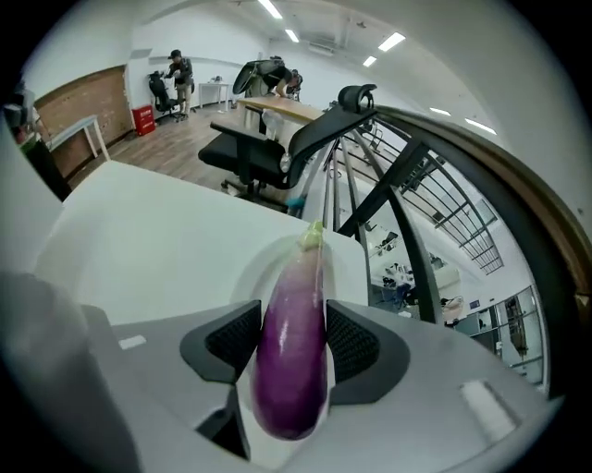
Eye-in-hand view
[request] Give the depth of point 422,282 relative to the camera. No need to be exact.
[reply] 19 centimetres
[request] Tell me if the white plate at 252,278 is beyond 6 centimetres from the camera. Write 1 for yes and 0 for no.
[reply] 1
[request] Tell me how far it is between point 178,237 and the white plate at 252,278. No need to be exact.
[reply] 10 centimetres
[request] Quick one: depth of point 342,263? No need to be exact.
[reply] 16 centimetres
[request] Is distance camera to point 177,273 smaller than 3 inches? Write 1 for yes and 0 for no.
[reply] 0
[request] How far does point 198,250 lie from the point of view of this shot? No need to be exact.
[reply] 13 centimetres
